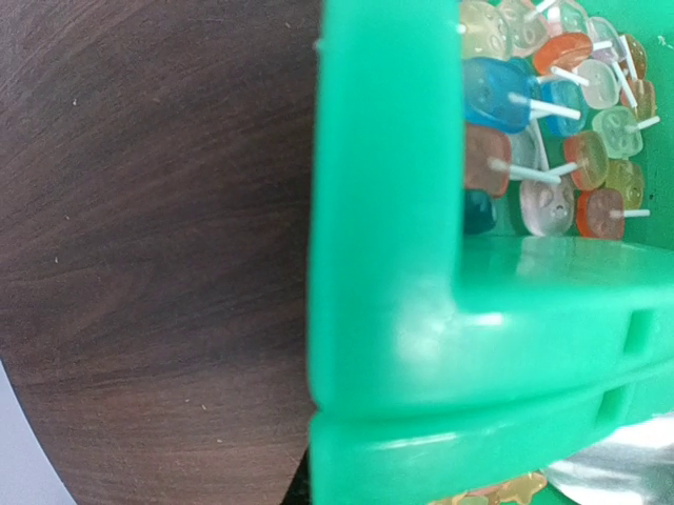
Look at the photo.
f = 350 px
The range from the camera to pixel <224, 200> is 139 mm.
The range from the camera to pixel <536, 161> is 107 mm.
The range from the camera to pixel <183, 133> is 136 mm.
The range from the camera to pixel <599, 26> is 99 mm.
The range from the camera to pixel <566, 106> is 105 mm.
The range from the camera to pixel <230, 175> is 137 mm.
